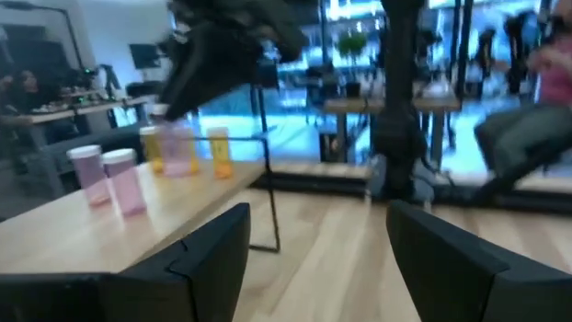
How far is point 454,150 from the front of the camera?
2.736m

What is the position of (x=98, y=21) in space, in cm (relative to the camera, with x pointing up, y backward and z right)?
(166.4, -356.3, -223.4)

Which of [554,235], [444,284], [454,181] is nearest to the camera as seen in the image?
[444,284]

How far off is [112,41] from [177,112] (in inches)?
167.06

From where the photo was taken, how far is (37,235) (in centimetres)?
26.5

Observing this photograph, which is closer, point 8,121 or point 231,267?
point 231,267

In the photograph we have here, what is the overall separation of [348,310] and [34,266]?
0.300 metres

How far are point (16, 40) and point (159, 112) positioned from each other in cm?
404.7

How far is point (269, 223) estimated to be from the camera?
21.41 inches

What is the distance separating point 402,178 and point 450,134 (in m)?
2.864

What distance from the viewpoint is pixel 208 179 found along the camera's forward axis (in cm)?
36.8

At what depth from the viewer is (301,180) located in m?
0.681

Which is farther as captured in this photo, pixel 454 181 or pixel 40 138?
pixel 40 138

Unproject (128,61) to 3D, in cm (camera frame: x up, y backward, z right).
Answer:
(126.3, -377.8, -199.4)

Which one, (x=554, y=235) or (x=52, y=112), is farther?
(x=52, y=112)

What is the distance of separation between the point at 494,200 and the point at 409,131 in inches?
7.42

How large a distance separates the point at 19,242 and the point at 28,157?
3494 mm

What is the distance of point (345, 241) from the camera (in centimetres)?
46.9

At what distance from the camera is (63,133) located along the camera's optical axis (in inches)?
117.83

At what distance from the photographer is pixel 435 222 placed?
8.4 centimetres

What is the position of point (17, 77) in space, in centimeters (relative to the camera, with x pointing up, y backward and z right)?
(80.9, -291.0, -261.3)

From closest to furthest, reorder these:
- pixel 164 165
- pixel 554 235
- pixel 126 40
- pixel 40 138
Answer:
pixel 164 165 → pixel 554 235 → pixel 40 138 → pixel 126 40

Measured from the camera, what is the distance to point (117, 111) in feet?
11.291
